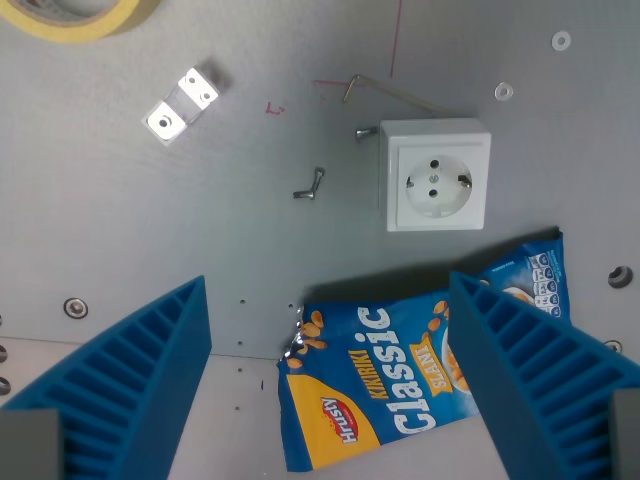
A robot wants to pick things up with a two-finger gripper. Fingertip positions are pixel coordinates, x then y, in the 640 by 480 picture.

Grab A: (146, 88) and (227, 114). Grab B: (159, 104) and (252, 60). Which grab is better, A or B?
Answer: A

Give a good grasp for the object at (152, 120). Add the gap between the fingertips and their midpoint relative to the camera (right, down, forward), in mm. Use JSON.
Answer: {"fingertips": [[157, 77], [210, 128]], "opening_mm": 44, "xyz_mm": [-88, -90, 383]}

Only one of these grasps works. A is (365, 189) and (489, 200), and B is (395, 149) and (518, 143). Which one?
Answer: A

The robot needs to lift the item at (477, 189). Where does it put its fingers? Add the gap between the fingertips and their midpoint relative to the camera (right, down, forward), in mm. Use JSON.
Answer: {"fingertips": [[365, 171], [493, 168]], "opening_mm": 83, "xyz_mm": [69, -50, 395]}

